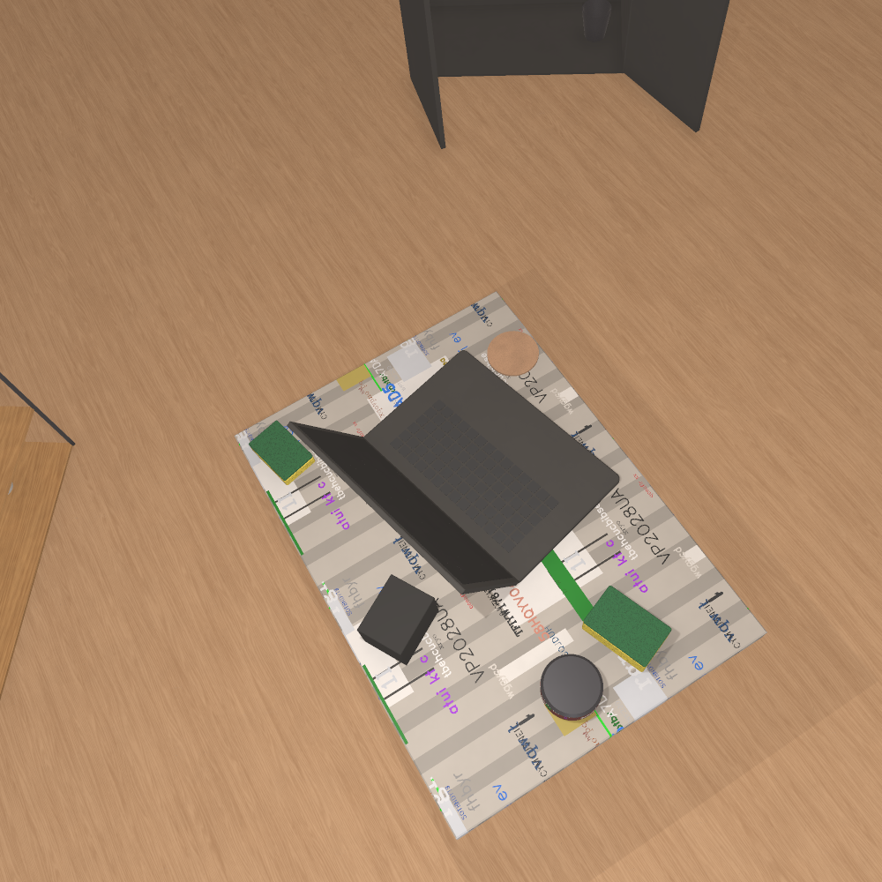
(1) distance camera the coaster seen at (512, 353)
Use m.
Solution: 1.46 m
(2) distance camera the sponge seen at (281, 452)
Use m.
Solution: 1.39 m
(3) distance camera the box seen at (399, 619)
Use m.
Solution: 1.21 m
